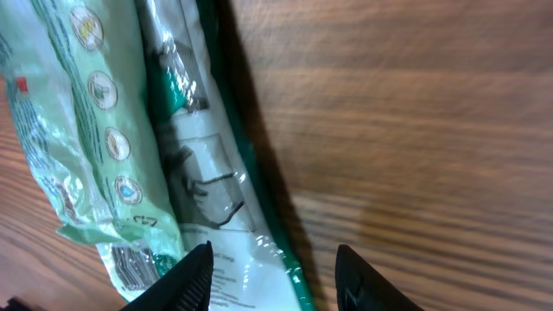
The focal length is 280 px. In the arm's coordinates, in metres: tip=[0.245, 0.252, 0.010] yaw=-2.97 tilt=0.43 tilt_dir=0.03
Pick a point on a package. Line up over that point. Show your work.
Package: at (223, 207)
Going straight down, the gripper lands at: (296, 223)
Error right in the picture ≈ -0.022 m
Error up in the picture ≈ 0.011 m
Picture right, in the arm's axes = (cos(yaw), sin(yaw)) = (cos(-2.97), sin(-2.97)) = (-0.985, -0.171)
Picture up, in the arm's axes = (-sin(yaw), cos(yaw)) = (0.171, -0.985)
Move = error right * picture right + error up * picture up = -0.022 * (-0.985, -0.171) + 0.011 * (0.171, -0.985) = (0.024, -0.007) m
New position = tip + move = (0.245, 0.252) + (0.024, -0.007) = (0.269, 0.245) m
Distance to move = sqrt(0.024^2 + (-0.007)^2) = 0.025 m
Lined up before the move (within 0.02 m)? 0.025 >= 0.02, so no
